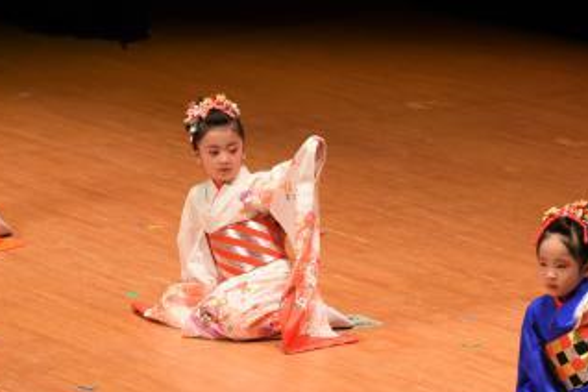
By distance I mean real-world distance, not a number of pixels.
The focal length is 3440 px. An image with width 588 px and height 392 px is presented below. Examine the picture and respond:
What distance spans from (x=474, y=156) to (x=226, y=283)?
379cm

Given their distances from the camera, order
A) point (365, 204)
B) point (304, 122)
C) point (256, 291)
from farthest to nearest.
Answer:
point (304, 122) → point (365, 204) → point (256, 291)

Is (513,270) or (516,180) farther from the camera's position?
(516,180)

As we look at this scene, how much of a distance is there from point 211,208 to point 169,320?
1.12ft

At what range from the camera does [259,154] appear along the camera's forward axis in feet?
42.4

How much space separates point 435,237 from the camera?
1105cm

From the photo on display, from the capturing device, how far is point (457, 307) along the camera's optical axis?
9827 mm

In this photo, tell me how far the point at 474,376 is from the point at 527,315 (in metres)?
0.88

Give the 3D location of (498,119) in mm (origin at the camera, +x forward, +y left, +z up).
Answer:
(14097, -838, 315)

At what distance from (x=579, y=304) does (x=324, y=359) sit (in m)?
1.36

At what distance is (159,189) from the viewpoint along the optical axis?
467 inches

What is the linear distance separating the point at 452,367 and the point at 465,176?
349 cm

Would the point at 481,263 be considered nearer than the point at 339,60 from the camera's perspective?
Yes

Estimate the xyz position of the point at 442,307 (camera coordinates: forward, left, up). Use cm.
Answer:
(983, -43, -32)

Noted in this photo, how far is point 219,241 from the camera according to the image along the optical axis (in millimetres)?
9411

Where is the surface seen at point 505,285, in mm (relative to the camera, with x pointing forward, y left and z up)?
(10183, -628, -266)

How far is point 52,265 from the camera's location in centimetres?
1037

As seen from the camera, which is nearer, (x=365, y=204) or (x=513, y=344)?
(x=513, y=344)

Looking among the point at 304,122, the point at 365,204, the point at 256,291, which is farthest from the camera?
the point at 304,122

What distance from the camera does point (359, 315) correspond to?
31.8 ft

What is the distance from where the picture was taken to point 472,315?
382 inches

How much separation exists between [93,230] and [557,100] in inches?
166

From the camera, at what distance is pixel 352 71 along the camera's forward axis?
15.6m
